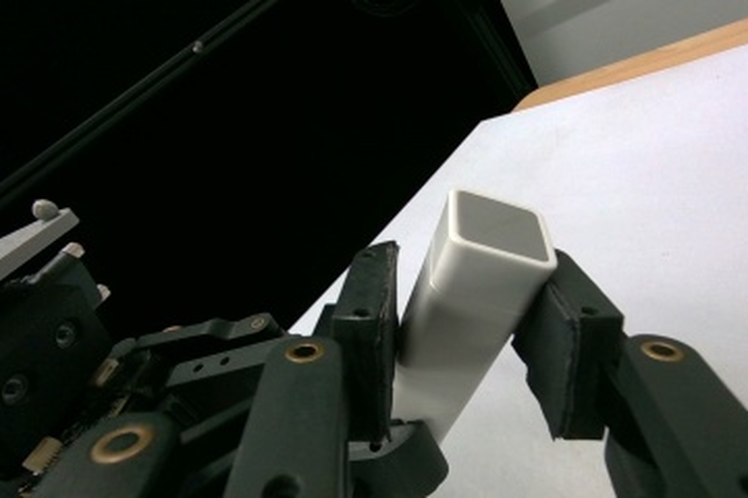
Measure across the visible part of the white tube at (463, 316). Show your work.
Physical size ≈ 2.1 cm
Opposite edges: (410, 296), (509, 334)
Apparent size = √((509 - 410)² + (334 - 296)²) = 106 px
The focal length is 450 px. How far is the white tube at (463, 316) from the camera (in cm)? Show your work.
Distance from the camera = focal length · physical size / apparent size = 450 · 2.1 / 106 = 8.9 cm
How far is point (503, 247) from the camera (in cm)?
8.2
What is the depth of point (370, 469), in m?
0.099
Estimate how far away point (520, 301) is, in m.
0.085
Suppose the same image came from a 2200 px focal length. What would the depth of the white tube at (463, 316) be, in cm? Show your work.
Distance from the camera = focal length · physical size / apparent size = 2200 · 2.1 / 106 = 43.6 cm
